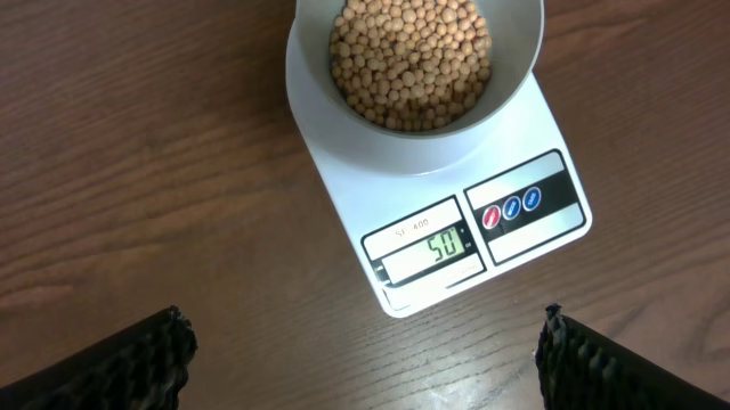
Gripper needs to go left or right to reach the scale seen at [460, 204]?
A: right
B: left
A
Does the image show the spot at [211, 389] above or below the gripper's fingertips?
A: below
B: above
A
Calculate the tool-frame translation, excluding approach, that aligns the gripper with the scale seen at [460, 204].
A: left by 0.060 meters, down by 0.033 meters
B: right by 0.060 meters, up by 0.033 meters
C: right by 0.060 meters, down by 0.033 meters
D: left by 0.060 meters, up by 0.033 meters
C
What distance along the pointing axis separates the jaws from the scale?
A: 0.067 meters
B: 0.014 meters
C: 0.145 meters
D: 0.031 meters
C
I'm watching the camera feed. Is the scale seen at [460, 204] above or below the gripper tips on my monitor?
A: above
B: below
A
